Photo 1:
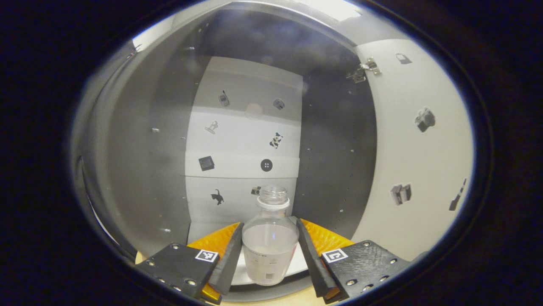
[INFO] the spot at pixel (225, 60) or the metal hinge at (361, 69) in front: The metal hinge at (361, 69).
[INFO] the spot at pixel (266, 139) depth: 418 millimetres.
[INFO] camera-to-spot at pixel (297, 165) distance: 464 millimetres.
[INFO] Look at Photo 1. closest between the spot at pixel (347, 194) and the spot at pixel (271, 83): The spot at pixel (347, 194).
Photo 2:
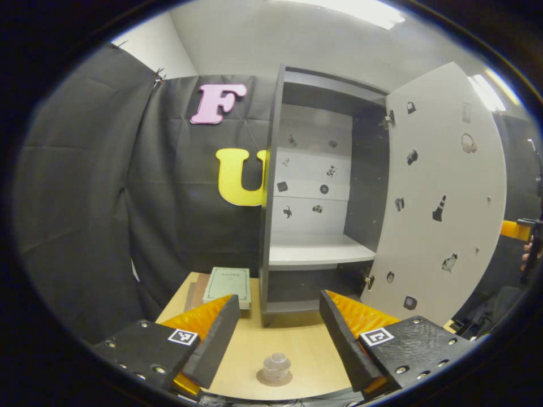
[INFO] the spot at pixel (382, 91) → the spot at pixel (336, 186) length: 496 millimetres.
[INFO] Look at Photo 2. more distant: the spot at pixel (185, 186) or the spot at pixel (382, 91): The spot at pixel (185, 186).
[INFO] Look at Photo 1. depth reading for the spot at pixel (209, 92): 339 millimetres.
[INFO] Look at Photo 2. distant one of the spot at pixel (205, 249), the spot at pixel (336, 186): The spot at pixel (205, 249).
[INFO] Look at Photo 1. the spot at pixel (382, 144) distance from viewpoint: 193 millimetres.
